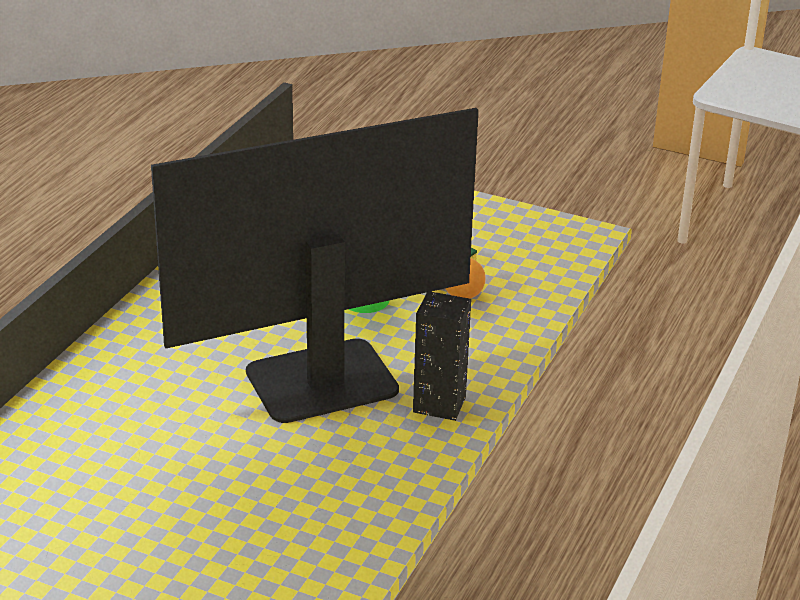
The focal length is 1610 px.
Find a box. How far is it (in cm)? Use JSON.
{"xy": [441, 355], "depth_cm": 250.3}
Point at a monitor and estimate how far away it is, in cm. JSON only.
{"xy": [315, 247], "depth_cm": 246.0}
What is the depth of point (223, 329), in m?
2.50
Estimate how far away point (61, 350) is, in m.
2.69
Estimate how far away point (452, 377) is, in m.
2.52
